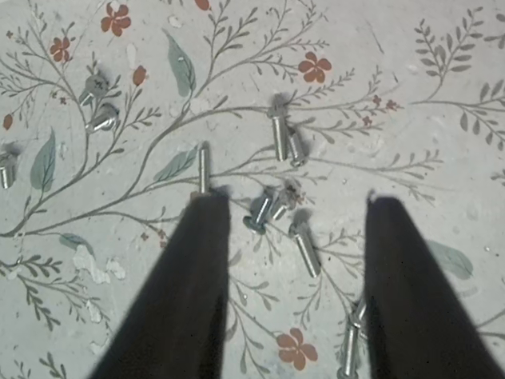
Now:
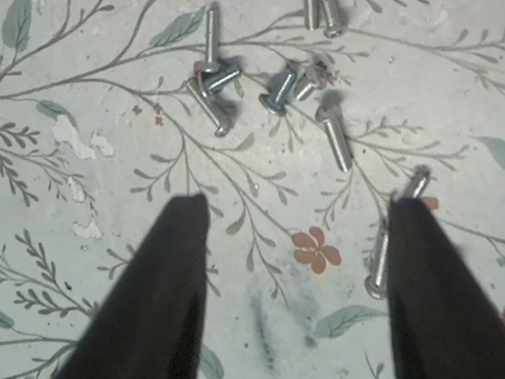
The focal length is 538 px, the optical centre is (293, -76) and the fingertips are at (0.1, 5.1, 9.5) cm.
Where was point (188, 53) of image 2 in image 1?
[185, 185]
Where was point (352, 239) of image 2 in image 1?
[325, 336]
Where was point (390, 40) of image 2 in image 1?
[342, 165]
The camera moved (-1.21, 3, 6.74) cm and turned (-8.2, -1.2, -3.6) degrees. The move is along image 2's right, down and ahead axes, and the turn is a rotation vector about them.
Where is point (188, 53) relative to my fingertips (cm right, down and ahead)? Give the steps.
Same point in image 1: (185, 185)
Lens distortion: small, but non-square pixels can throw off triangulation
Depth by eye ≈ 21.5 cm
Right of the camera ≈ -4.2 cm
Down from the camera ≈ 4.8 cm
From the fingertips = (right, down, depth) - fingertips = (-4.2, 4.8, 21.5) - (0.1, 5.1, 9.5) = (-4.3, -0.3, 12.0) cm
If I closed now, would that point be between the fingertips? no
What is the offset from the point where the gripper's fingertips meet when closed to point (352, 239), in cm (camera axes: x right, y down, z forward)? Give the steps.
Same point in image 1: (325, 336)
Lens distortion: small
Without the rotation = (325, 336) rotated by (8.2, 1.2, 3.6) degrees = (312, 227)
Shift in x = 312 - 352 = -40 px
Pixels from centre = 312 - 293 = 19 px
Depth = (focal length × move right - pixels from centre × move ahead) / shift = (538 × (-1.21) - 19 × 6.74) / (-40) = (-650.98 - 128.06) / (-40) = -779.04 / (-40) = 19.5 cm
Right of the camera ≈ 2.2 cm
Down from the camera ≈ 10.7 cm
From the fingertips = (right, down, depth) - fingertips = (2.2, 10.7, 19.5) - (0.1, 5.1, 9.5) = (2.1, 5.6, 10.0) cm
If I closed now, would that point be between the fingertips? no
